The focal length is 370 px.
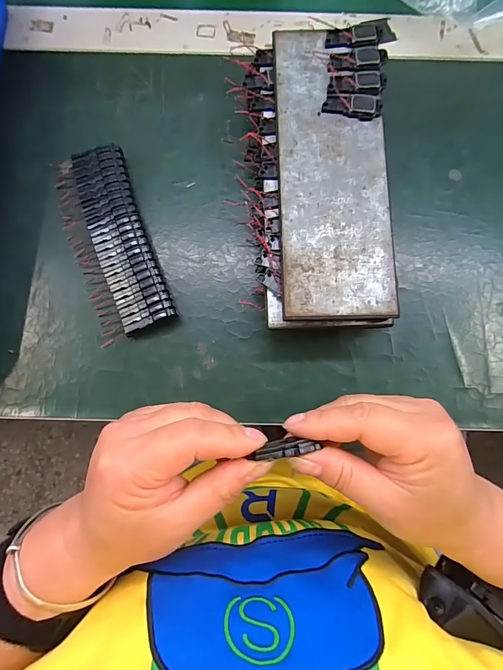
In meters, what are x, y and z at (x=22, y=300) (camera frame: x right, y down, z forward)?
(-0.171, -0.025, 0.274)

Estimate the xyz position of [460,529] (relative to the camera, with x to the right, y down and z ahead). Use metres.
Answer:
(0.107, 0.100, 0.189)

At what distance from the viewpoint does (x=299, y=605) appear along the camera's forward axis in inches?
8.12

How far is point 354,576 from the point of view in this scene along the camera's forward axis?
0.722ft

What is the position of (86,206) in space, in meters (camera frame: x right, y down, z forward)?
(-0.122, -0.095, 0.273)

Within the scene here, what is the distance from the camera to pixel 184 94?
29.8 centimetres

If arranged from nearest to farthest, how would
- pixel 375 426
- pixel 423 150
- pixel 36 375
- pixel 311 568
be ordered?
pixel 375 426 → pixel 311 568 → pixel 36 375 → pixel 423 150

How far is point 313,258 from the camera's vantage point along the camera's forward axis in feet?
0.753

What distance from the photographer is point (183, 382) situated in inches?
10.49

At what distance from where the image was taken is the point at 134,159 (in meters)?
0.289

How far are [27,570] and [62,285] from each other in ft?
0.594

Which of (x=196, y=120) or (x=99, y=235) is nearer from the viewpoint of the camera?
(x=99, y=235)

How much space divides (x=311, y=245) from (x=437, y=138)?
16.1cm

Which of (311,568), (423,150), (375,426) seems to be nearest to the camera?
(375,426)

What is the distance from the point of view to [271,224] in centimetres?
24.0

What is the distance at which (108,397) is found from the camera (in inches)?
10.28

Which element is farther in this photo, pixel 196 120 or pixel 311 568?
pixel 196 120

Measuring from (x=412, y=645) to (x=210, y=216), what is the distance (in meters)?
0.292

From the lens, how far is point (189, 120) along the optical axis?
0.971 ft

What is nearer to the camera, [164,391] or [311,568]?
[311,568]

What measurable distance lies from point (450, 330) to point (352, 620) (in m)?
0.196

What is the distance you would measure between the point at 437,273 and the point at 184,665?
0.943 ft

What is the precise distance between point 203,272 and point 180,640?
0.221 meters
